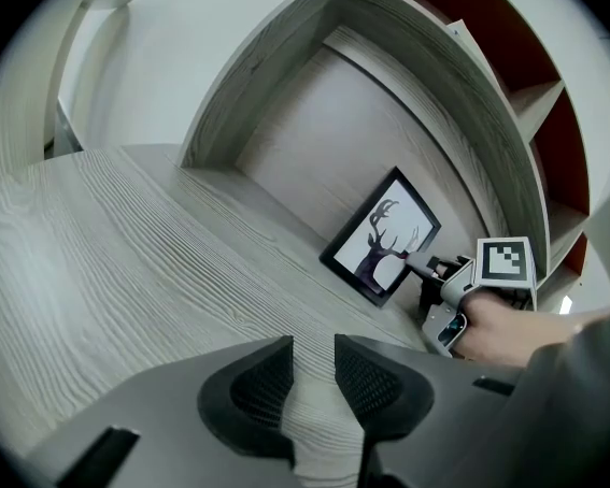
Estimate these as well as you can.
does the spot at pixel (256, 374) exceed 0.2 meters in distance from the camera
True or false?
False.
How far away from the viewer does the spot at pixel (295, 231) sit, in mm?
The spot at pixel (295, 231) sits about 271 millimeters away.
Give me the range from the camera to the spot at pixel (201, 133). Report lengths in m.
I'd estimate 0.174 meters.
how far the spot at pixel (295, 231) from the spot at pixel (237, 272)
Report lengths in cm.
That's roughly 14.7 centimeters.
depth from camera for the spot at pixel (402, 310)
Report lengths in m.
Its depth is about 0.359 meters.
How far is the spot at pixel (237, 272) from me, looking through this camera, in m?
Looks like 0.139 meters.
